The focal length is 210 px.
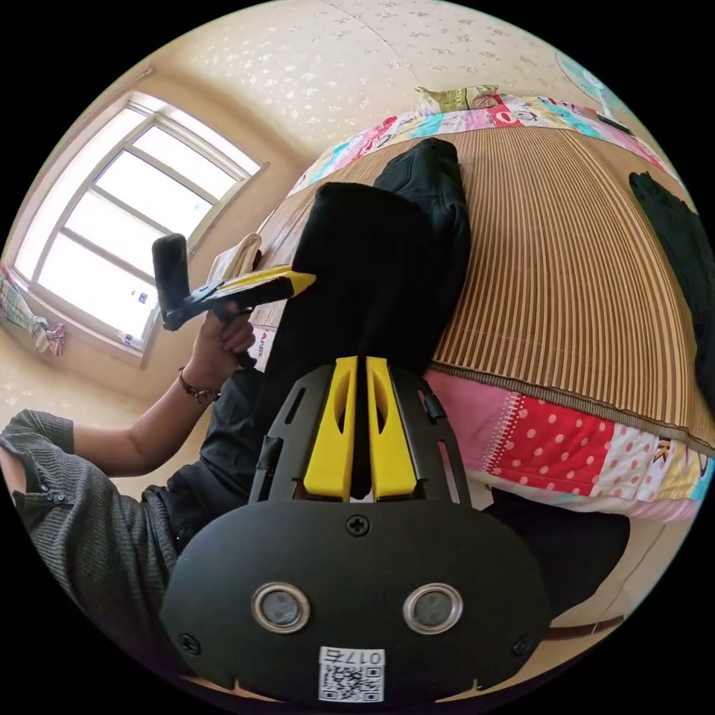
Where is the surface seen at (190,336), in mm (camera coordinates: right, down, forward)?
(-1389, -258, 1393)

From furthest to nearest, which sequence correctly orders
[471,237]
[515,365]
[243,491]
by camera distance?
1. [243,491]
2. [471,237]
3. [515,365]

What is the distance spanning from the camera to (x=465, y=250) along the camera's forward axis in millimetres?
223

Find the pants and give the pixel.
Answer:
(387, 246)

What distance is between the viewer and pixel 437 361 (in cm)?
22.6

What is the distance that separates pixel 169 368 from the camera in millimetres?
1315

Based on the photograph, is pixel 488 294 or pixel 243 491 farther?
pixel 243 491

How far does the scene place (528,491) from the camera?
0.483 feet

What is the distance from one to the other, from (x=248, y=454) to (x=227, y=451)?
5.7 cm

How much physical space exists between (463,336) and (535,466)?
6.25 inches

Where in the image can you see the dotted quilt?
(581, 447)

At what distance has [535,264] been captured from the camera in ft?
0.600

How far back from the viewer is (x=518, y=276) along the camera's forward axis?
194 mm

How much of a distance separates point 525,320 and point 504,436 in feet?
0.404

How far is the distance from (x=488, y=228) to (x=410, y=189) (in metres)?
0.164

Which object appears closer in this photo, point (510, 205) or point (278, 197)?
point (510, 205)

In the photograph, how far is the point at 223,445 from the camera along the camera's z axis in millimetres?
418

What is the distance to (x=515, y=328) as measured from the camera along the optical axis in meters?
0.185

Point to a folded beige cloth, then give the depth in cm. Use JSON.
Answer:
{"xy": [238, 257], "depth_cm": 73.6}

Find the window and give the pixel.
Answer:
[126, 231]

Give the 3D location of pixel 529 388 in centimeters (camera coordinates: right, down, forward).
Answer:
(16.7, 2.0, 16.3)
